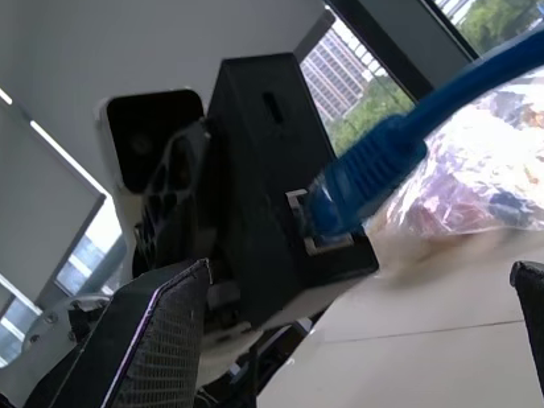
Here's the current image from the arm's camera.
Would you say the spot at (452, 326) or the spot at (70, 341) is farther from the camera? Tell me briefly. Looks like the spot at (452, 326).
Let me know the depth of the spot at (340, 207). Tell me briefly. The depth is 10.0 cm.
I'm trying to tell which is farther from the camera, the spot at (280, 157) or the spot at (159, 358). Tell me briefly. The spot at (280, 157) is more distant.
